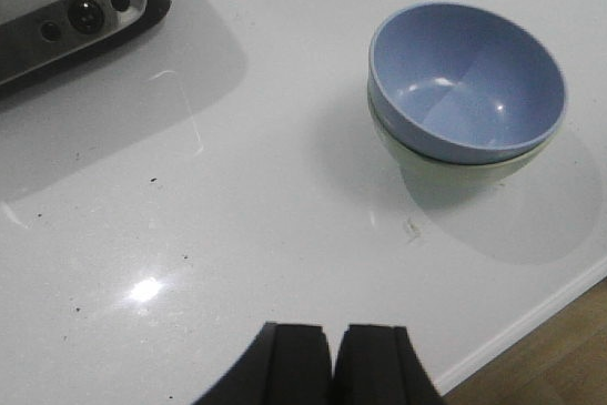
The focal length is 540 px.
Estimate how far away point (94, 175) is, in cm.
42.3
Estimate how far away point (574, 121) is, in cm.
42.4
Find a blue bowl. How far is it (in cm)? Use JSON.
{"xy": [464, 87], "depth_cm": 41.5}
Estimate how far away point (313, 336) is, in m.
0.11
